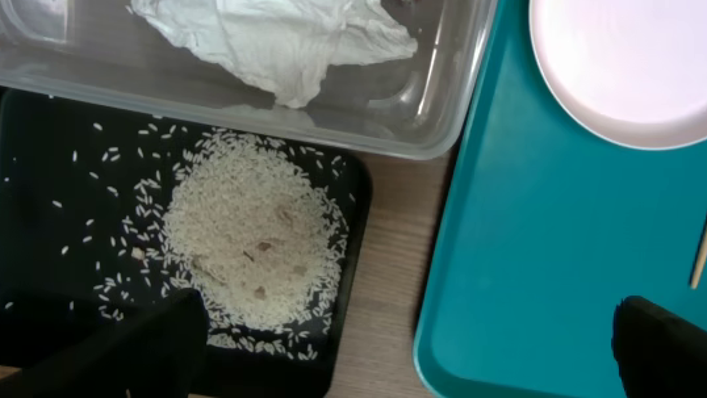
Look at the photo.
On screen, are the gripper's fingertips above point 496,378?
yes

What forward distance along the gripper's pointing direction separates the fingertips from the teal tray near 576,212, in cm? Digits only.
20

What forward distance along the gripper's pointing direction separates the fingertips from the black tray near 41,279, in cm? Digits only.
17

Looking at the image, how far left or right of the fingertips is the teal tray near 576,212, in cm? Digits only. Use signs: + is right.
12

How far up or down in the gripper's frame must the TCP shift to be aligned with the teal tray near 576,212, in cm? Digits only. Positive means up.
-10

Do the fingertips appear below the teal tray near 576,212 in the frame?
yes

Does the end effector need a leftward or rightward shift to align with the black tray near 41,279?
left

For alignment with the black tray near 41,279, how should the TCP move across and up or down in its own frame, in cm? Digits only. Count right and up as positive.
[-27, -14]

